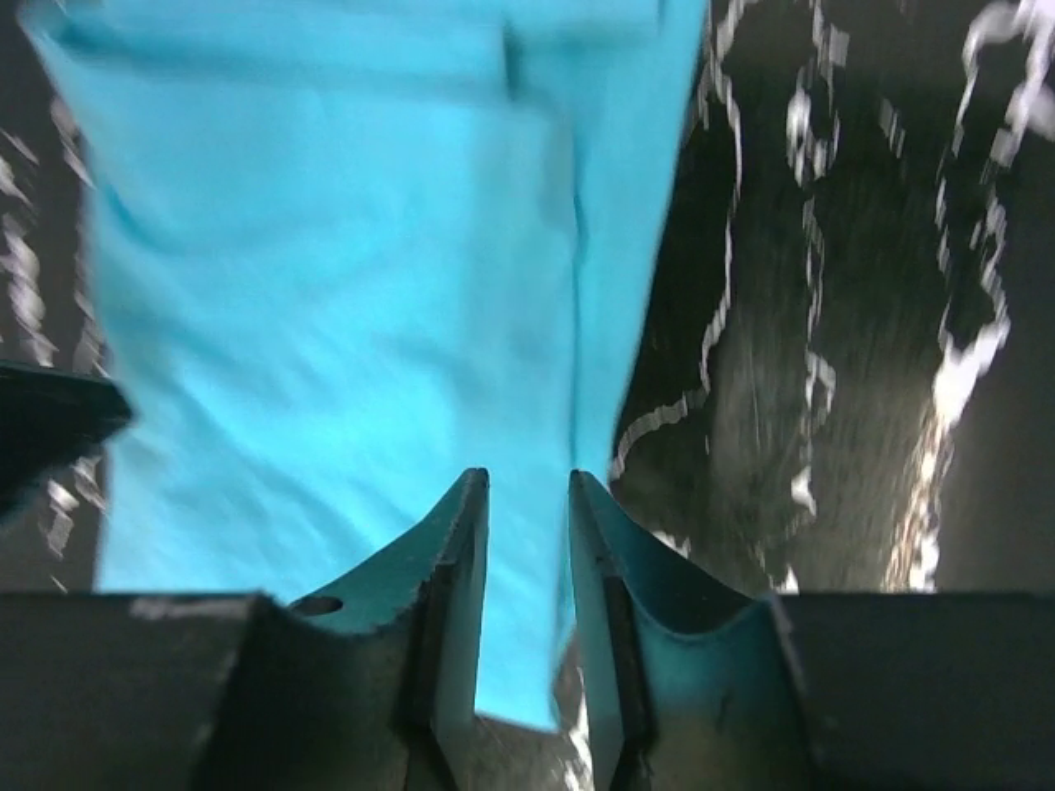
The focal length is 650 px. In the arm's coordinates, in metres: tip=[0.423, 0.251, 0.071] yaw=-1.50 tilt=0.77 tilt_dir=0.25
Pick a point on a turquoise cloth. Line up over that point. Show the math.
Turquoise cloth: pixel (375, 218)
Spot straight below the gripper: (555, 449)
Gap right in the picture ≈ -0.051 m
Gap up in the picture ≈ 0.069 m
Picture right, in the arm's axes = (cos(yaw), sin(yaw)) = (cos(-1.50), sin(-1.50)) = (0.071, -0.997)
Picture up, in the arm's axes = (-sin(yaw), cos(yaw)) = (0.997, 0.071)
Move = gap right · picture right + gap up · picture up = -0.051 · (0.071, -0.997) + 0.069 · (0.997, 0.071) = (0.065, 0.056) m
New position = tip + move = (0.423, 0.251) + (0.065, 0.056) = (0.488, 0.307) m
Length of the move = √(0.065² + 0.056²) = 0.086 m
Already lined up (within 0.02 m)? 0.086 ≥ 0.02, so no
